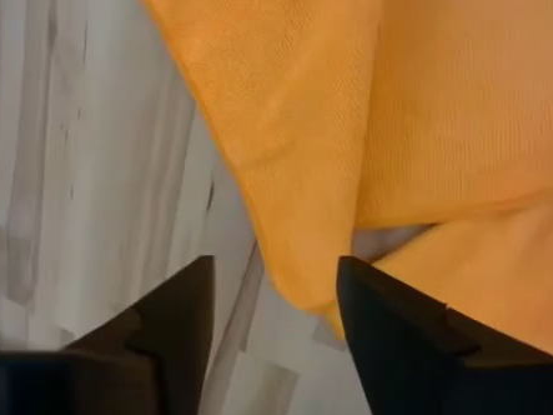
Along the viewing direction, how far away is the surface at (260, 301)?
27.6 cm.
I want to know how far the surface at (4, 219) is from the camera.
31.2 cm.
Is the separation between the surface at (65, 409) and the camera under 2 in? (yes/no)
Yes.
